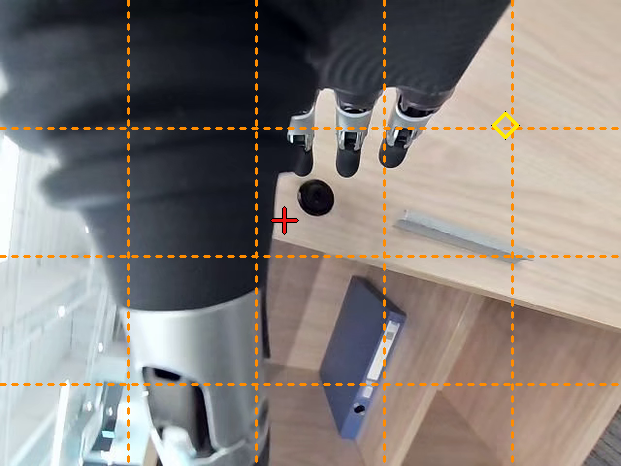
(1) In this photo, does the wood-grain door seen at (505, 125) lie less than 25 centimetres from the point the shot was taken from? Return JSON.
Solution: {"estimate": false}
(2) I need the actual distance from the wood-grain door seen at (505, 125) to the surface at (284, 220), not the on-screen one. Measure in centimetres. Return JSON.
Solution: {"estimate_cm": 29.4}
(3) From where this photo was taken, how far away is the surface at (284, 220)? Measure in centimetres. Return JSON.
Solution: {"estimate_cm": 33.4}
